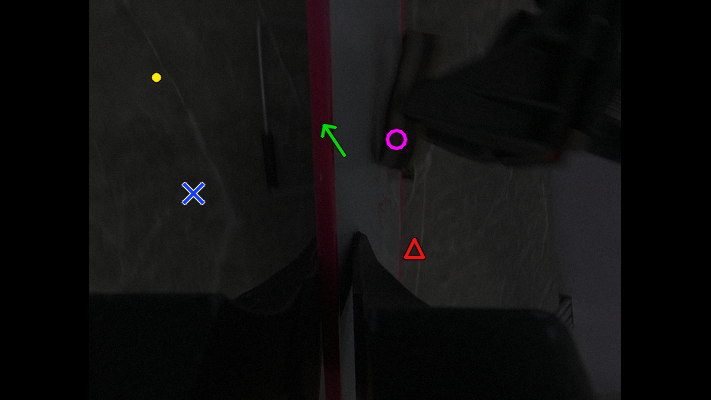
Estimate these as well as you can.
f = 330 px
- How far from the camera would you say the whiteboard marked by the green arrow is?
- Its depth is about 3.9 in.
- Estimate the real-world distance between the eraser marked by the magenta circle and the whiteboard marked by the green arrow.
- roughly 3.2 in
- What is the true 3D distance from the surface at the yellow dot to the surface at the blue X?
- About 3.6 in.
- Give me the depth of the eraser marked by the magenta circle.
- It's 6.8 in away.
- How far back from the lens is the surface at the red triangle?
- About 16.9 in.
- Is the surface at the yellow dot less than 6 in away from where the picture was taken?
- no
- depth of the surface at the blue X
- Estimated at 10.3 in.
